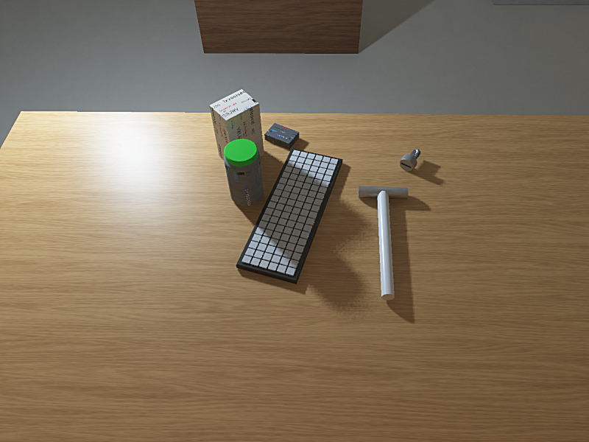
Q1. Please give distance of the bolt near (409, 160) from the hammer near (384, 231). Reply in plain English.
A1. The distance from the bolt near (409, 160) to the hammer near (384, 231) is 21.0 cm.

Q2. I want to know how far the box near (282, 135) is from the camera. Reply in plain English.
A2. The box near (282, 135) sits 126.1 cm from the camera.

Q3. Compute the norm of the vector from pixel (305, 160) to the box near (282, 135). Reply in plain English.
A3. distance from pixel (305, 160) to the box near (282, 135) is roughly 9.7 cm

